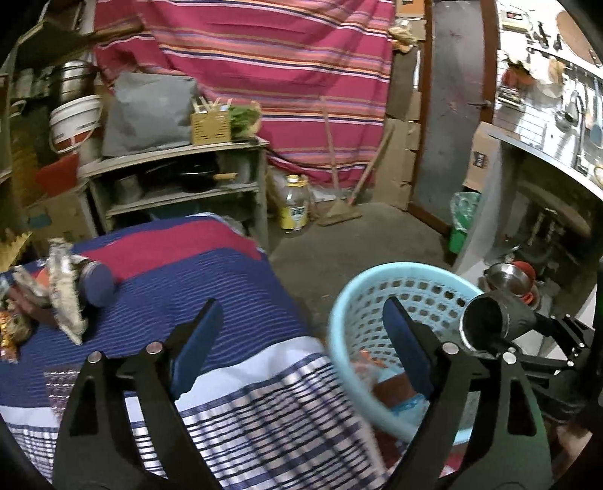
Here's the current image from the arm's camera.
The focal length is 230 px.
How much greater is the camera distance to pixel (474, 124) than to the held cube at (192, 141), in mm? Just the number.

can't see any held cube

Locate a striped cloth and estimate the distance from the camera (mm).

(181, 270), 271 mm

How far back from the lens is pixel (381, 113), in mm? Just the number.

1413

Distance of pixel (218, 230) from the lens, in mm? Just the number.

365

